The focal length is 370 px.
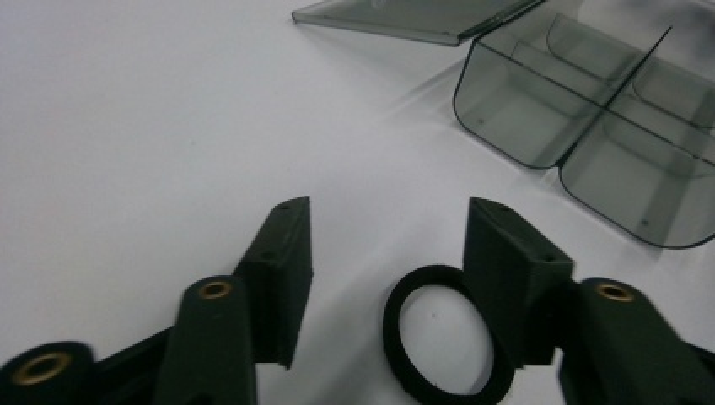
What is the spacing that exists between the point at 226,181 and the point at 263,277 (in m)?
0.096

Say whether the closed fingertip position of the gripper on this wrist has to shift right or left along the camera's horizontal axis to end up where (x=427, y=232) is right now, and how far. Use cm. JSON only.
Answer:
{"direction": "right", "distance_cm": 2.0}

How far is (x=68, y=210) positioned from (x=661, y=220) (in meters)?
0.256

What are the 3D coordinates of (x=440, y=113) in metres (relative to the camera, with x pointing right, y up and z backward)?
(0.046, 0.049, -0.203)

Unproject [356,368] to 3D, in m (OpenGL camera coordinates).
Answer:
(0.000, -0.054, -0.118)

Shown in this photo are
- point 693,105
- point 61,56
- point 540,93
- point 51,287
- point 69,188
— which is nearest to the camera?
point 51,287

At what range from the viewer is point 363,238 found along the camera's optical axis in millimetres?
148

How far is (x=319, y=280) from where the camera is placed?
0.135 metres

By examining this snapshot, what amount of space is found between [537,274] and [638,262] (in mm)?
125

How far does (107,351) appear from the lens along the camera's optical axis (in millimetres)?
113

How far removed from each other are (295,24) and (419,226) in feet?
0.556

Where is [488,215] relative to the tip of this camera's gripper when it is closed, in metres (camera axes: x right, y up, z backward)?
(0.022, 0.004, 0.025)

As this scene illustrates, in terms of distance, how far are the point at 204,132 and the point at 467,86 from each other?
0.129 m

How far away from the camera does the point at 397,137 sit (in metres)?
0.186

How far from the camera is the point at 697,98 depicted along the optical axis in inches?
9.57

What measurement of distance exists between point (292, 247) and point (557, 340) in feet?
0.186

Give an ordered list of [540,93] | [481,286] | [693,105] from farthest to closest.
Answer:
1. [693,105]
2. [540,93]
3. [481,286]

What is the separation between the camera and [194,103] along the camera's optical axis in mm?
184

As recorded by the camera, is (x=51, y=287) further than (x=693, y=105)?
No

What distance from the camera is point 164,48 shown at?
0.210 meters

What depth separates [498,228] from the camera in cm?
8.2

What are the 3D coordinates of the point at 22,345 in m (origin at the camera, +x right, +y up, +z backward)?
(-0.102, -0.044, -0.111)

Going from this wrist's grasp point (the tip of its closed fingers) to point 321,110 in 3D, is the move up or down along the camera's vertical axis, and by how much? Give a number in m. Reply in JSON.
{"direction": "up", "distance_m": 0.056}

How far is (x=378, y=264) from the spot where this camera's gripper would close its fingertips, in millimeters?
33

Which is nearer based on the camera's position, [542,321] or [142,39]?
[542,321]

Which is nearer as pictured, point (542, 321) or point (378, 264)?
point (542, 321)

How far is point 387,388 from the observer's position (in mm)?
116
